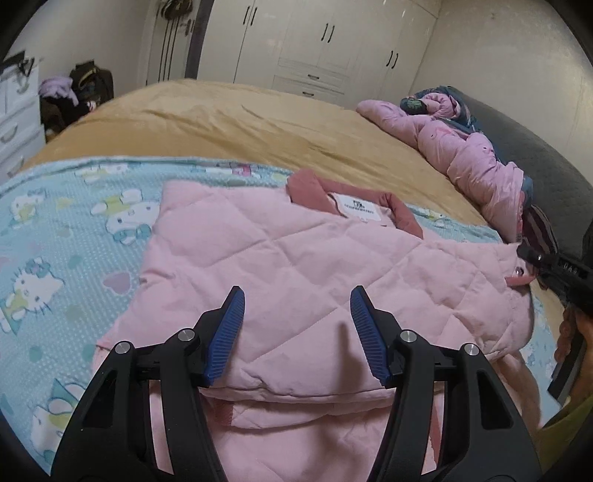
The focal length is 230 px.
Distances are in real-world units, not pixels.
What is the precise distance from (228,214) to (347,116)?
124.3 cm

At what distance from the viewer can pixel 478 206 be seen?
73.2 centimetres

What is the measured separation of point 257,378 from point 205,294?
0.060 m

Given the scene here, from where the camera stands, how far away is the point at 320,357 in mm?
117

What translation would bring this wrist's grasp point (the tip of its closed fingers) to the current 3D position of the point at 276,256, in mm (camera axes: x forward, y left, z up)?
(37, 14, 20)

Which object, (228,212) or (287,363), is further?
(228,212)

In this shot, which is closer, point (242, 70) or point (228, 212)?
point (228, 212)

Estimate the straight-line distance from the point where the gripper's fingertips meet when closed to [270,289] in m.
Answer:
0.022

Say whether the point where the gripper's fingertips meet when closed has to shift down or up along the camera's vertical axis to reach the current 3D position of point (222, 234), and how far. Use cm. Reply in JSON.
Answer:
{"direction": "up", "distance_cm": 3.6}

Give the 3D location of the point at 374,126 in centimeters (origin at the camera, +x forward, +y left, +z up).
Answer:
(123.4, -48.0, 67.8)

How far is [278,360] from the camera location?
0.111 m

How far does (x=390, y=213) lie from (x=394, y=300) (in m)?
0.244

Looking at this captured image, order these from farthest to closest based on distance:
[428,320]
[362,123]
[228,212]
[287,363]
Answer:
[362,123], [228,212], [428,320], [287,363]

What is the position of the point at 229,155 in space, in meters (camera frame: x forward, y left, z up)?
(0.410, 0.130, 0.156)

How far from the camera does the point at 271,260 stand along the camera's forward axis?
16.4 centimetres

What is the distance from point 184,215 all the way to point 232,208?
4.2cm

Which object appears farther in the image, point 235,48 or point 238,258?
point 235,48

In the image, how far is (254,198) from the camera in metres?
0.211

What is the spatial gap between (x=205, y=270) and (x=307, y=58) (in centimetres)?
248.7

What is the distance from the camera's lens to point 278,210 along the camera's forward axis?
206mm

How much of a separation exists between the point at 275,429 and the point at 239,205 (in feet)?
0.607

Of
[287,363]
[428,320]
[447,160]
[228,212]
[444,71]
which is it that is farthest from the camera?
[444,71]

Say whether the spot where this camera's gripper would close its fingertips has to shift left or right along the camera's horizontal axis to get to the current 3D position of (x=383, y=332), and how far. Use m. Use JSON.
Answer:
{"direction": "right", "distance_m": 0.033}

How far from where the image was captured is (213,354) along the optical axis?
6.8 cm

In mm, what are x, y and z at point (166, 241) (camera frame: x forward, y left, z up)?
(151, 97, -4)

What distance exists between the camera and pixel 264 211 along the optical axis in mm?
199

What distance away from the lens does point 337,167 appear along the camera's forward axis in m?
0.509
